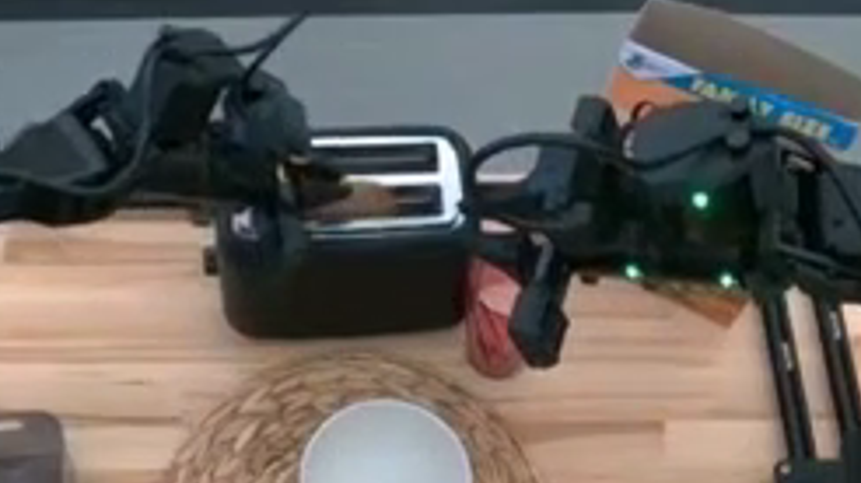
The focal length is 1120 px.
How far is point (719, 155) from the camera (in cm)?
59.6
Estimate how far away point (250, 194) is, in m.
0.90
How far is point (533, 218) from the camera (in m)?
0.77
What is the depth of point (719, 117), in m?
0.61
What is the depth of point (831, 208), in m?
0.63
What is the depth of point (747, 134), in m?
0.60
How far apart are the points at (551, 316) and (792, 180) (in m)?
0.16
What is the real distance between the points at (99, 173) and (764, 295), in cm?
45.8
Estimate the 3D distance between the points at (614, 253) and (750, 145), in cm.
12.2
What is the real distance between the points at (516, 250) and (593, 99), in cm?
11.8
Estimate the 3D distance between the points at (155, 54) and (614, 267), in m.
0.35
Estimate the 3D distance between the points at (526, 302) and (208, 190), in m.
0.31
